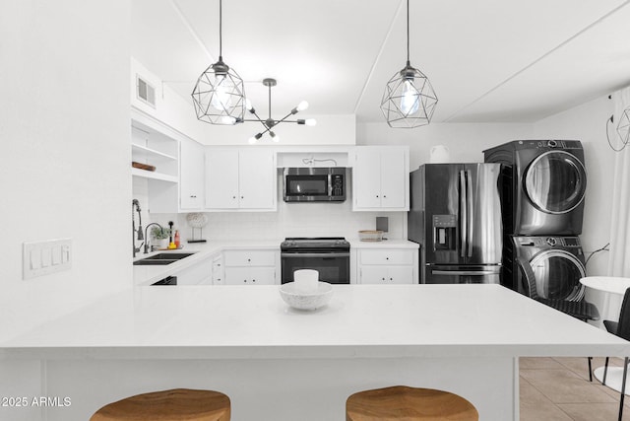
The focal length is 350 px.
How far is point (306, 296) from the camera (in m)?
1.30
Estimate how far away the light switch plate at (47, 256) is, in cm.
117.2
